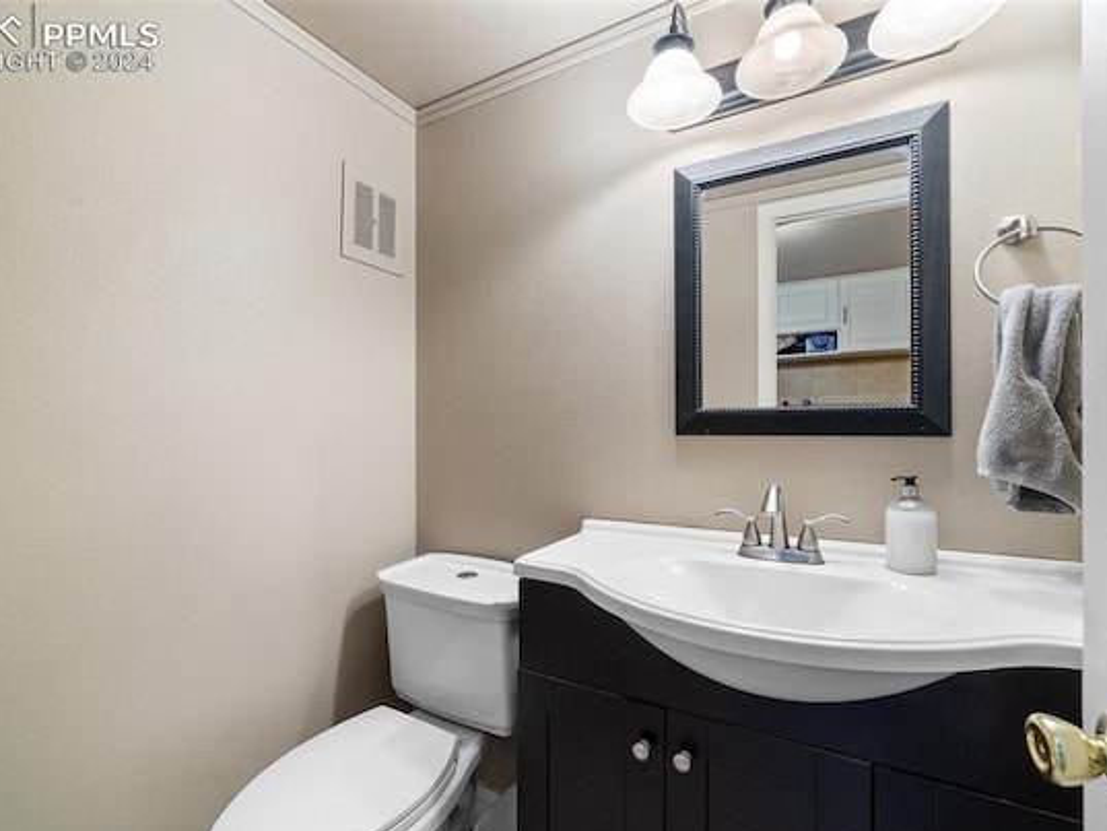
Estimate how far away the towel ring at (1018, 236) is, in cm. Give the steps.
Edges: (985, 300), (1077, 228)
True size ≈ 20.9 cm
Apparent size = √((1077 - 985)² + (300 - 228)²) = 117 px
Focal length ≈ 520 px
Depth = focal length · true size / apparent size = 520 · 20.9 / 117 = 92.9 cm
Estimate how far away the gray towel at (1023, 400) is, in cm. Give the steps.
Edges: (1029, 285), (1029, 512)
True size ≈ 35.7 cm
Apparent size = 512 - 285 = 227 px
Depth = focal length · true size / apparent size = 520 · 35.7 / 227 = 81.8 cm
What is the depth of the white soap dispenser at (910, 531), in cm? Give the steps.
Edges: (909, 475), (911, 575)
True size ≈ 18.4 cm
Apparent size = √((911 - 909)² + (575 - 475)²) = 100 px
Depth = focal length · true size / apparent size = 520 · 18.4 / 100 = 95.7 cm
